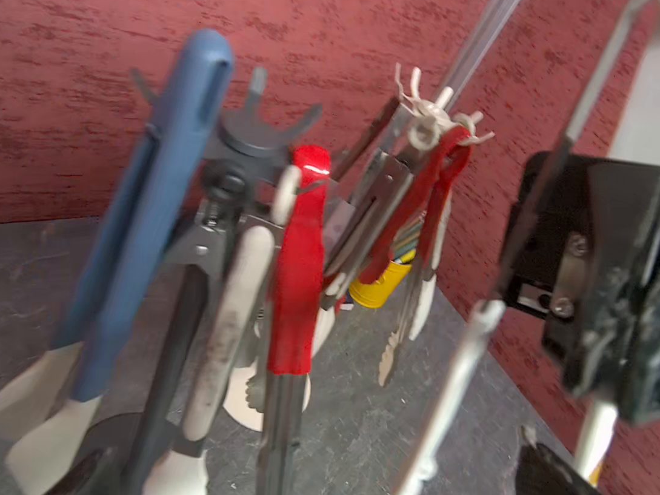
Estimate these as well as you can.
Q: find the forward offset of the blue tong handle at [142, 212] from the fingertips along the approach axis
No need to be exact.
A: 8 cm.
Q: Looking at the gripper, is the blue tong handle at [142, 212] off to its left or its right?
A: Left.
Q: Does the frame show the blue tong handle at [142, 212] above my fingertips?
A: Yes.
